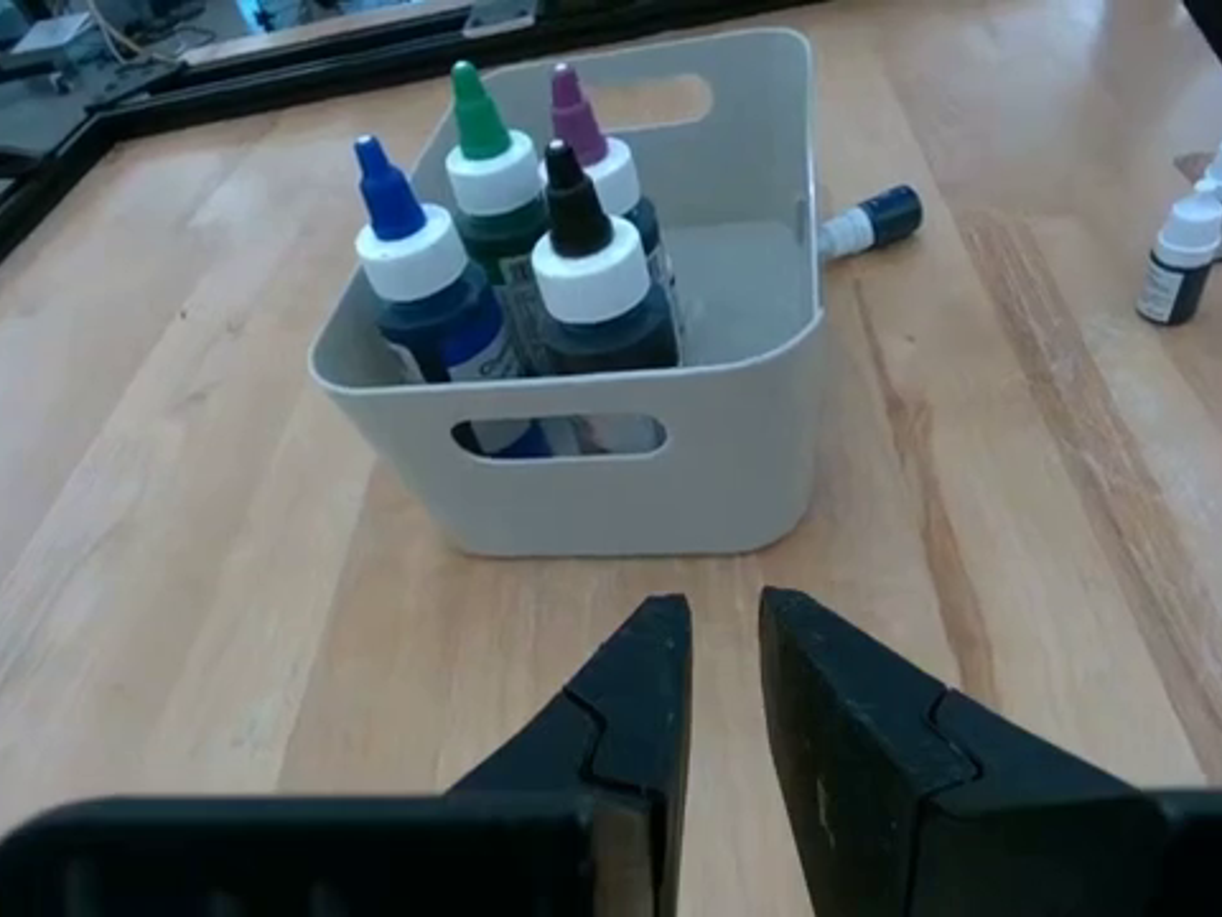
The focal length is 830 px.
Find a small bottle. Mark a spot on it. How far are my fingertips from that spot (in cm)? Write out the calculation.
Where the fingertips would meet: at (717, 611), depth ≈ 11.0 cm
Small bottle: at (1190, 233), depth ≈ 25.8 cm
Ahead = object depth - fingertip depth = 25.8 - 11.0 = 14.8 cm
Right of the fingertips ≈ 16.4 cm
Down from the fingertips ≈ -9.3 cm
Straight-line distance = √(ahead² + right² + down²) = √(14.8² + 16.4² + (-9.3)²) = 24.0 cm
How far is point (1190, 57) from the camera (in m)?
0.399
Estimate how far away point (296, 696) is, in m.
0.247
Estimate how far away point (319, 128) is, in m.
0.545
